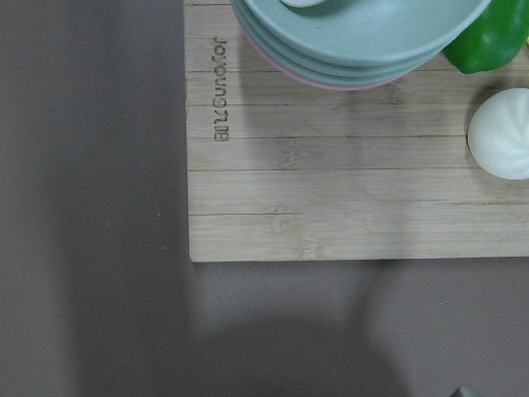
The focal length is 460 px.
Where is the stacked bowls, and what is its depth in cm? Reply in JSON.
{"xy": [421, 5], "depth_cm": 24.4}
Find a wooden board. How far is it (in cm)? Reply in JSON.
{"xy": [350, 175], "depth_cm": 32.1}
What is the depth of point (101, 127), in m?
0.332
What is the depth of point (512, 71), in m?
0.318
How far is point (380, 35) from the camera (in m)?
0.246
